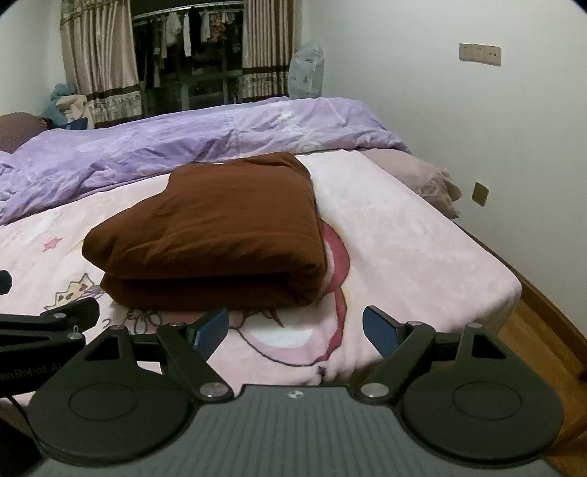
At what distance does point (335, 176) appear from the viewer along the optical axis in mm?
595

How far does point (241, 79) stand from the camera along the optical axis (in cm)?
227.0

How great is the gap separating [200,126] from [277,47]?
2.065m

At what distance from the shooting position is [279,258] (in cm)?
24.9

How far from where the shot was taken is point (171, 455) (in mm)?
34

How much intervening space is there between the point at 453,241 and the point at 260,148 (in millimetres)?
543

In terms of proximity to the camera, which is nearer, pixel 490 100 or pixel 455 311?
pixel 455 311

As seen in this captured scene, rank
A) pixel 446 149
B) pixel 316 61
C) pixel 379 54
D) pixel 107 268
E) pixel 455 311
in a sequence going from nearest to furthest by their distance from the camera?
pixel 107 268
pixel 455 311
pixel 446 149
pixel 379 54
pixel 316 61

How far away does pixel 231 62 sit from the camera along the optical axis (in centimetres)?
283.3

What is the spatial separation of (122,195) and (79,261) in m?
0.258

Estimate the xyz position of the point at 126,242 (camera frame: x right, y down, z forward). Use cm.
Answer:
(-16.8, -0.3, 23.5)

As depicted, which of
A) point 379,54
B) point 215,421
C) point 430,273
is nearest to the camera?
point 215,421

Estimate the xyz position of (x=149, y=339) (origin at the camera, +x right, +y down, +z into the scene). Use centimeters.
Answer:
(-5.1, 3.2, 8.1)

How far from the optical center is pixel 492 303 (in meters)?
0.280

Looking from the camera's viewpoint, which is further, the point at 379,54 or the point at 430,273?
the point at 379,54

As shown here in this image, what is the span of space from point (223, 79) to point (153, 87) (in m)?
0.949

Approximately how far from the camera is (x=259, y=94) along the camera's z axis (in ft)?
7.752

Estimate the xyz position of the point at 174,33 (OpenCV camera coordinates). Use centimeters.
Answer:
(-134.7, -235.1, 212.2)

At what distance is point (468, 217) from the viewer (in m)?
1.133

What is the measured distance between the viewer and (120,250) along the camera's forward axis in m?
0.233

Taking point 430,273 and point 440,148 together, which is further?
point 440,148

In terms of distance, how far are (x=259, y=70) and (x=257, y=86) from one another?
0.551 feet

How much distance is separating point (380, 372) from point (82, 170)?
0.889 meters
